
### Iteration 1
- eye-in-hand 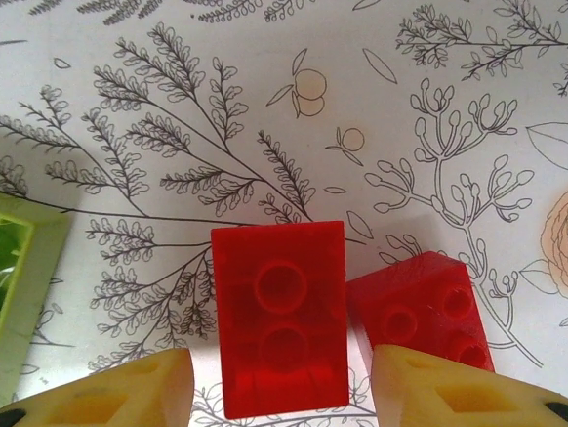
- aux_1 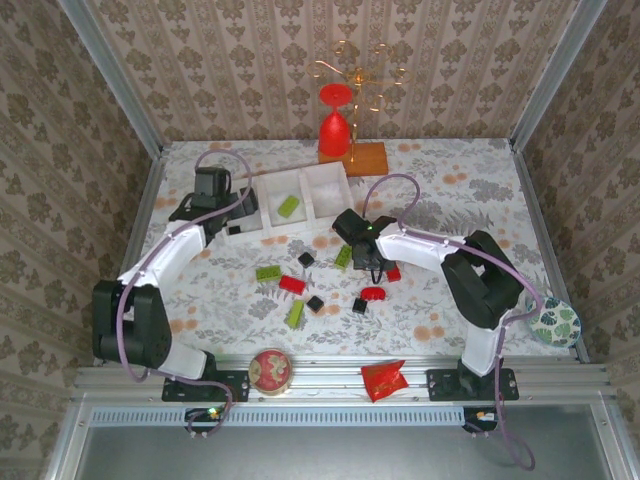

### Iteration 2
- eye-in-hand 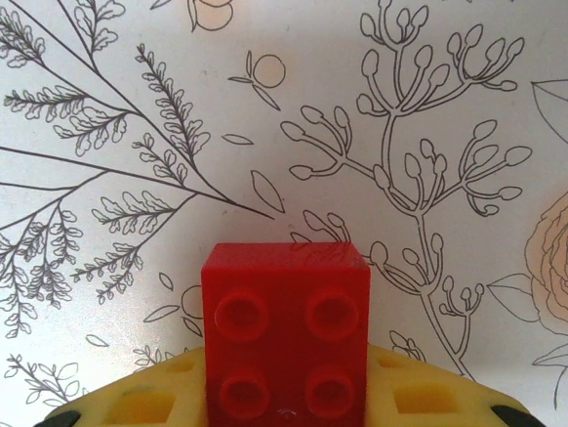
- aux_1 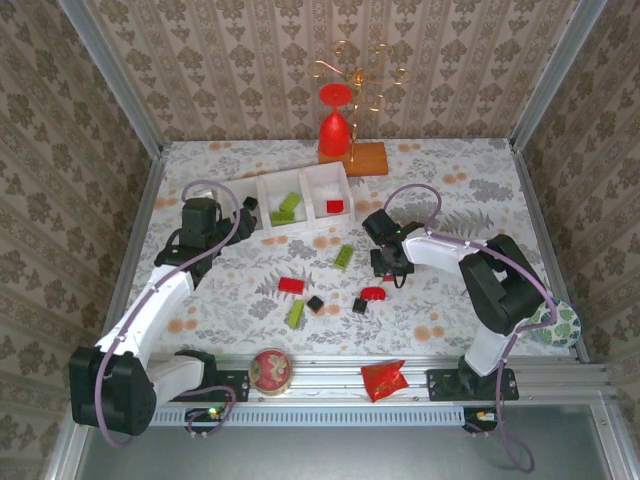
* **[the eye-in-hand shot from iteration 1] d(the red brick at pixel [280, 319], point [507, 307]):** 3.2 in.
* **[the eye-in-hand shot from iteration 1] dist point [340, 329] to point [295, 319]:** 0.5 in.
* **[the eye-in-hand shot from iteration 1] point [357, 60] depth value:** 4.4 in.
